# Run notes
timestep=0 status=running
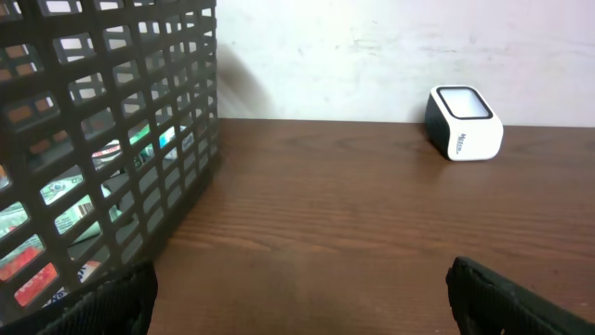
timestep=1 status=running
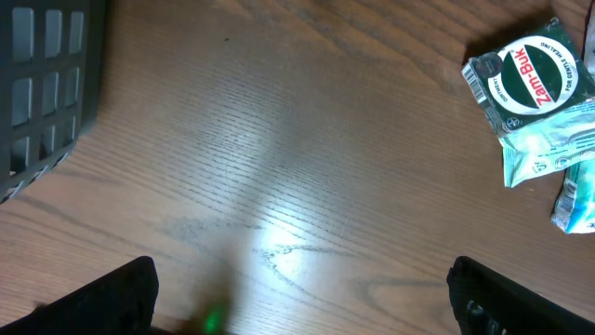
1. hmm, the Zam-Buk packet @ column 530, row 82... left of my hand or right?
right
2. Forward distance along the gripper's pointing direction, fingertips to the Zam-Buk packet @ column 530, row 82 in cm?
15.2 centimetres
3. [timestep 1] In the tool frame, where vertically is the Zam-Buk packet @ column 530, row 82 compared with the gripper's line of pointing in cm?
up: 3.3 centimetres
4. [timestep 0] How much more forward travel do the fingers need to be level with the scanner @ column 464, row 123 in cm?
36.7 centimetres
